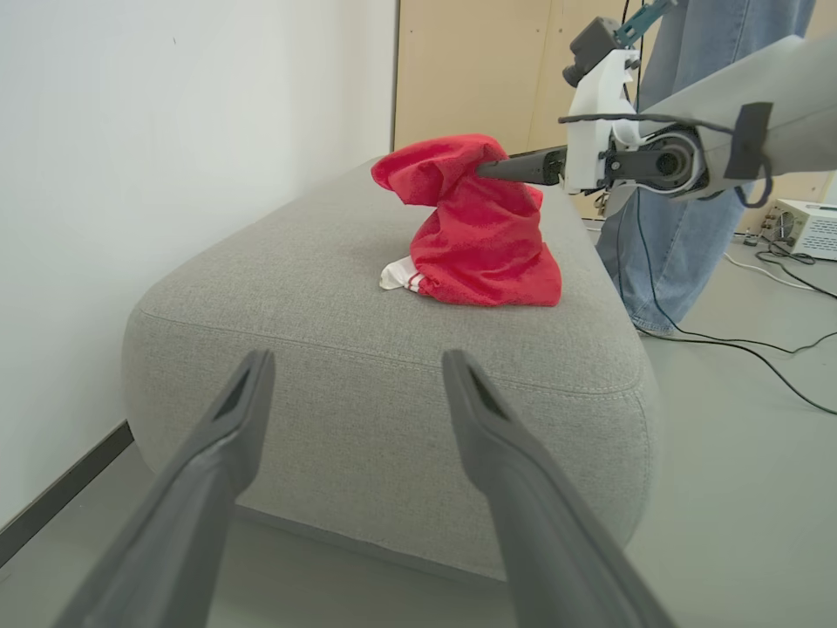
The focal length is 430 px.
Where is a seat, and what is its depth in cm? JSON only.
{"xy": [332, 262], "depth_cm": 49.3}
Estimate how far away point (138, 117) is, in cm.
65.0
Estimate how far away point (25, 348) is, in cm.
56.1
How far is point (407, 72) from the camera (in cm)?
177.7
